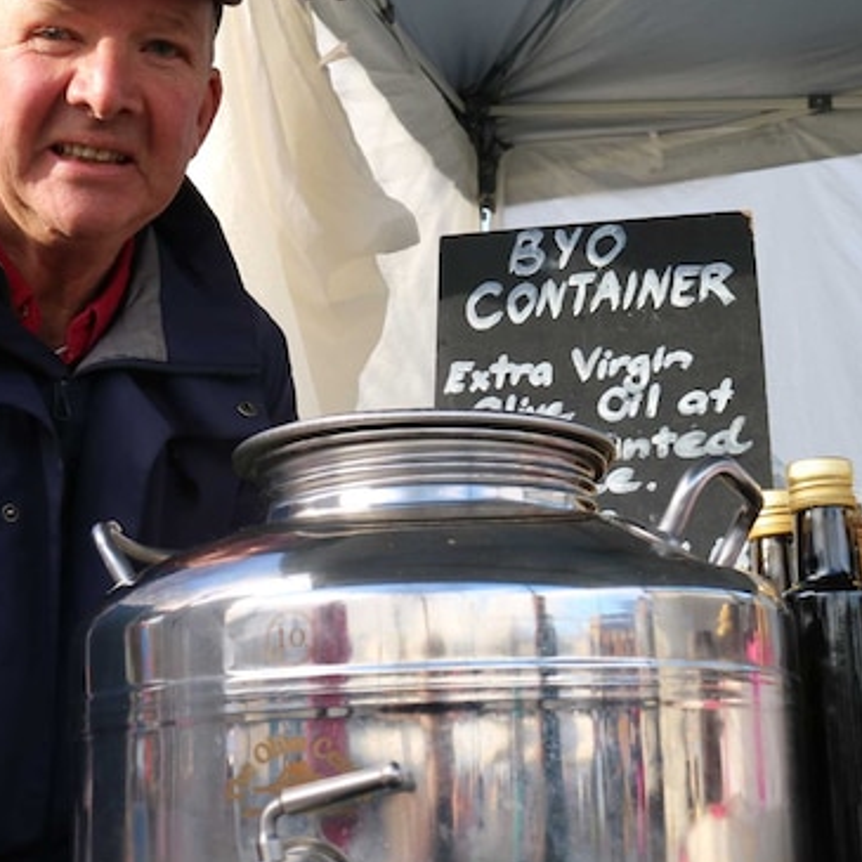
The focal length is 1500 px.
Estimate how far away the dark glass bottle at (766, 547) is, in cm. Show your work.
Opposite edges: (775, 488), (776, 591)
Real size ≈ 8.8 cm
Size in pixels = √((776 - 775)² + (591 - 488)²) = 103 px
Depth = focal length × real size / size in pixels = 1500 × 8.8 / 103 = 128.2 cm
